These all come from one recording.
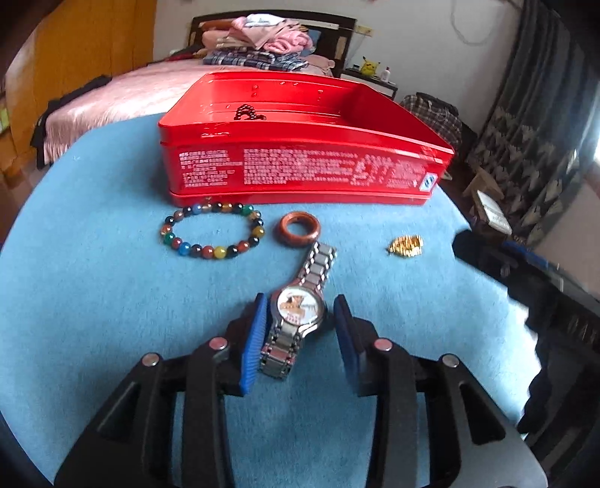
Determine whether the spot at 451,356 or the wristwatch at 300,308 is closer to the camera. the spot at 451,356
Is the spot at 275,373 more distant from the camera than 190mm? nope
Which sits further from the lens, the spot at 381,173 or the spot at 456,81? the spot at 456,81
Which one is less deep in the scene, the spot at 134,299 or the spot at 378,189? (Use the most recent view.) the spot at 134,299
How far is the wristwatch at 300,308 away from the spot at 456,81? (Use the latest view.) 2502mm
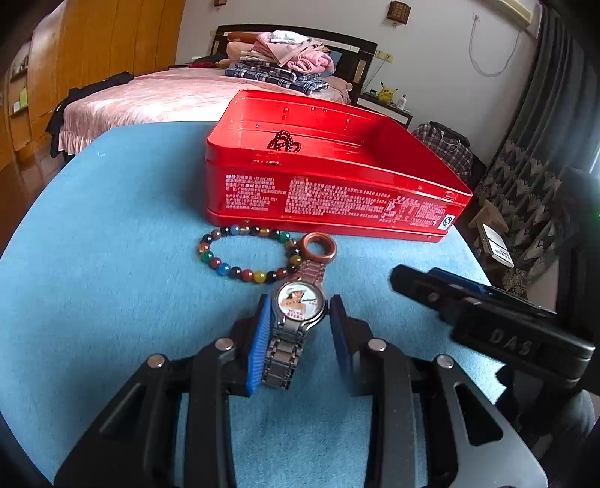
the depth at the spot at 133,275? 124mm
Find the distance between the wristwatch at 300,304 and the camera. 116mm
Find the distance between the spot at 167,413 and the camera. 46mm
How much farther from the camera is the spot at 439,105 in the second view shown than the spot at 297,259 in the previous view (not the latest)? 1464mm
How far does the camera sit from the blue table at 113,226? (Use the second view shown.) 145mm
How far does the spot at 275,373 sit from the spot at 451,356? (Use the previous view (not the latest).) 77mm
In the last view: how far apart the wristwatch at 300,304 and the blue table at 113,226 167mm
